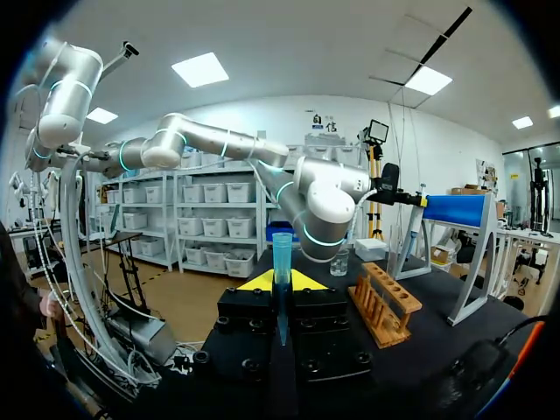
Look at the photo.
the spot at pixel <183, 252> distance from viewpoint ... 8ft
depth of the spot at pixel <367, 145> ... 6ft
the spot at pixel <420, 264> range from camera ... 2ft
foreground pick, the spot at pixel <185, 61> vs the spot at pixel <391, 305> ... the spot at pixel <391, 305>
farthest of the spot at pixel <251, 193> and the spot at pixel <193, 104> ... the spot at pixel <193, 104>
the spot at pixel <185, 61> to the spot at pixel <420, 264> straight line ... 9ft
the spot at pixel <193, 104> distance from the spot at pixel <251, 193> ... 7ft
